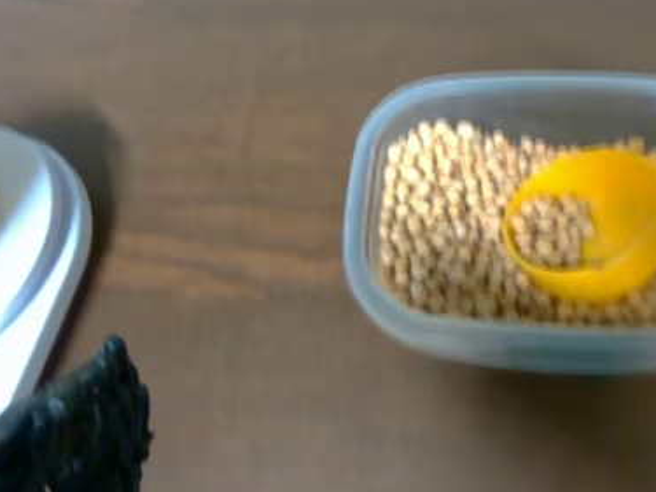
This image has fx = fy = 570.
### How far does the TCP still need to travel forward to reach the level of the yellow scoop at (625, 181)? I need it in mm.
The yellow scoop at (625, 181) lies ahead of the gripper tips, along the gripper axis, by 134 millimetres.

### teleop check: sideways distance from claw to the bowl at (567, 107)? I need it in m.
The lateral offset of the bowl at (567, 107) from the gripper fingertips is 0.070 metres right.

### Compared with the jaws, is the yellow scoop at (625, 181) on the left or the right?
Measured against the claw, the yellow scoop at (625, 181) lies right.

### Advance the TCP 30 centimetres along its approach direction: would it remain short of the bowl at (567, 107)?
No

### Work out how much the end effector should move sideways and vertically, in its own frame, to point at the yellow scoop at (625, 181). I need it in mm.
The in-plane displacement from the gripper axis to the yellow scoop at (625, 181) amounts to 87 millimetres right and 24 millimetres down.

